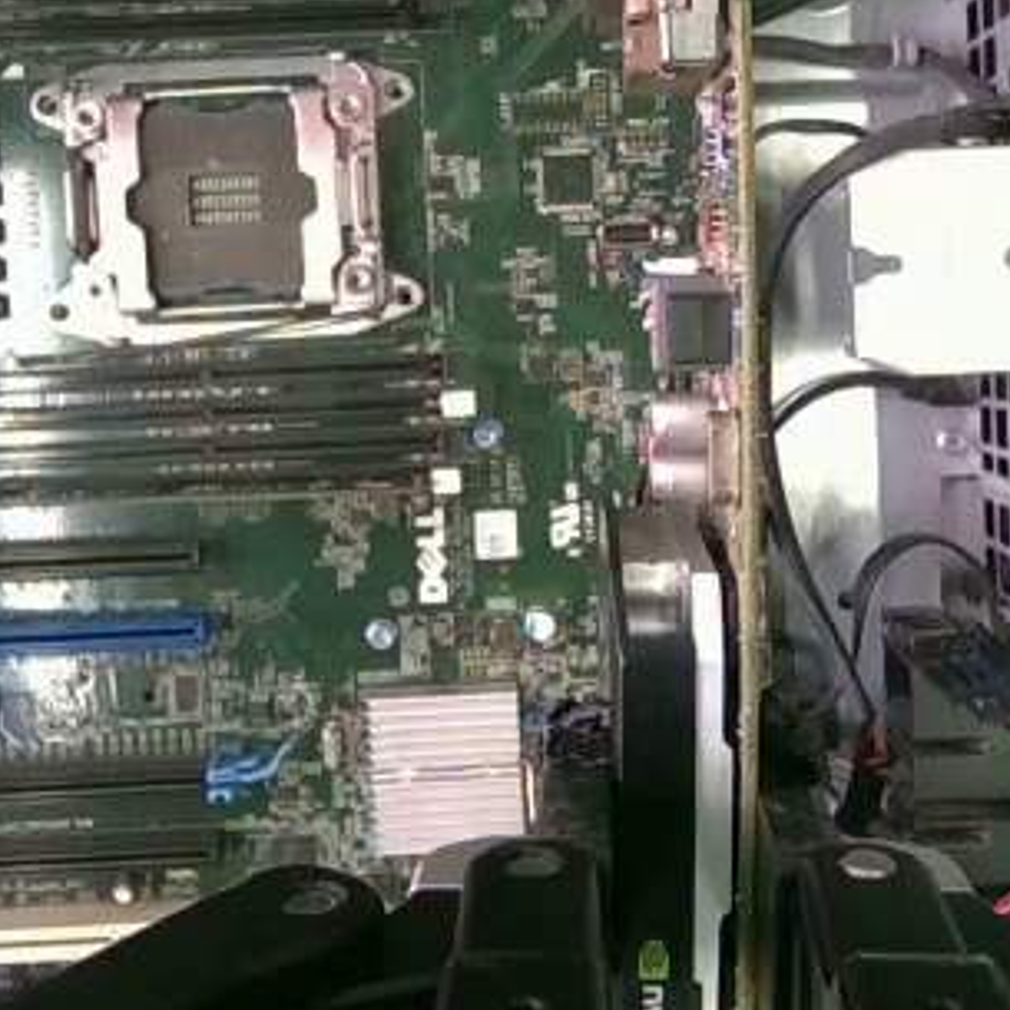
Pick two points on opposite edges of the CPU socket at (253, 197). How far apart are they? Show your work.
Physical size: about 8.3 cm
Edges: (72, 206), (380, 192)
Apparent size = sqrt((380 - 72)^2 + (206 - 192)^2) = 308 px
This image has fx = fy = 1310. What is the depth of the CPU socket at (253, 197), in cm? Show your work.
Distance = focal length * physical size / apparent size = 1310 * 8.3 / 308 = 35.3 cm
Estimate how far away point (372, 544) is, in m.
0.36
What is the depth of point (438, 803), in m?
0.36
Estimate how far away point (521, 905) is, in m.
0.10
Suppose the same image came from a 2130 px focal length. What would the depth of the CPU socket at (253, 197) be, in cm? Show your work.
Distance = focal length * physical size / apparent size = 2130 * 8.3 / 308 = 57.4 cm
